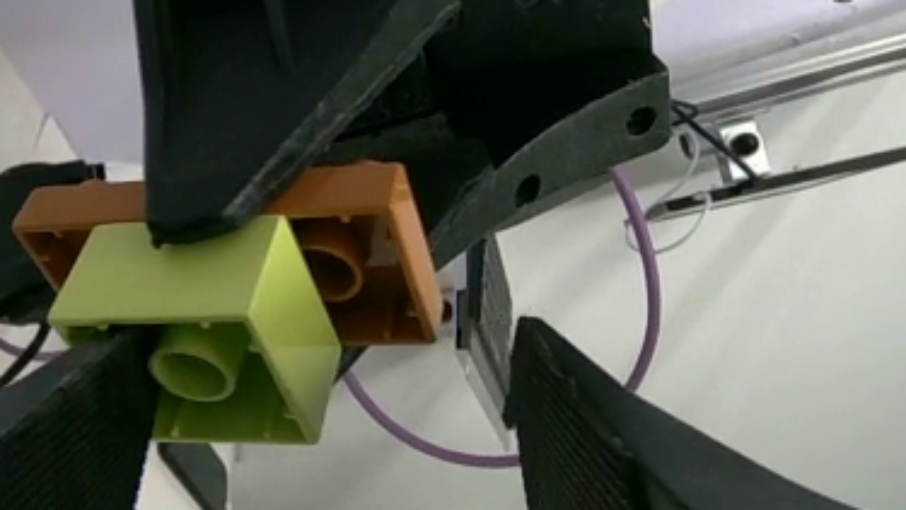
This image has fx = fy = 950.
- Quick one: lateral offset from the jaws to the yellow-green block seen at (x=242, y=361)? Measure in centimeters. A rough figure will do. Spell it out.
- left: one centimetre
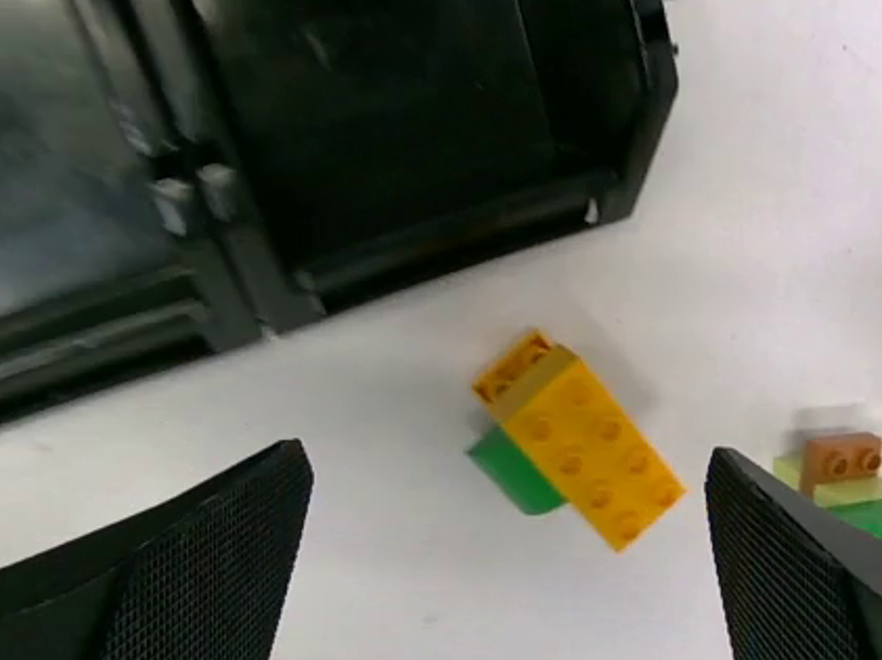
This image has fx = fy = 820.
- Quick one: lateral offset from the jaws to the orange lego seen at (x=853, y=455)? Measure in centimeters. A rough figure will do. Spell it out.
- right: thirteen centimetres
